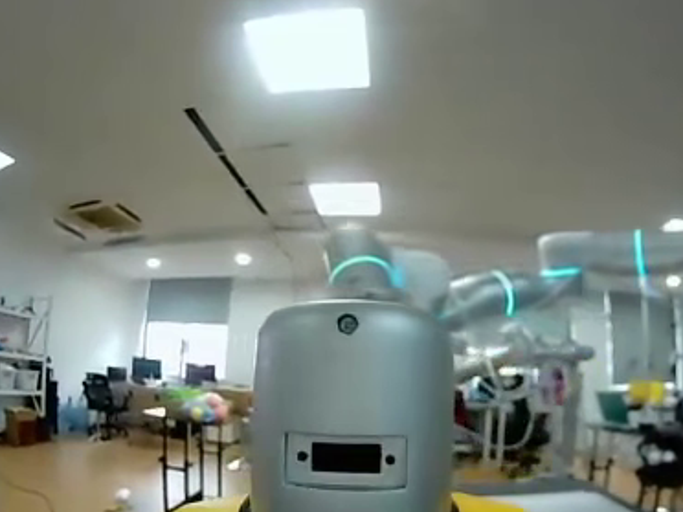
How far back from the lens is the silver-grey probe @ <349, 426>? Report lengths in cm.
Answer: 7.1 cm
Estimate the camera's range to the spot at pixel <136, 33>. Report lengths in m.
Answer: 1.672 m
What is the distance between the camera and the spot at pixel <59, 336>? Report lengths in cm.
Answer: 408.9 cm
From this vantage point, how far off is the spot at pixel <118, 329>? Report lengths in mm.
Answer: 5167 mm
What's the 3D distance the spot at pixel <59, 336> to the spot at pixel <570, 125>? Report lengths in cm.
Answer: 587.2 cm
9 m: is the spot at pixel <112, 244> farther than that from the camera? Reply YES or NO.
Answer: NO
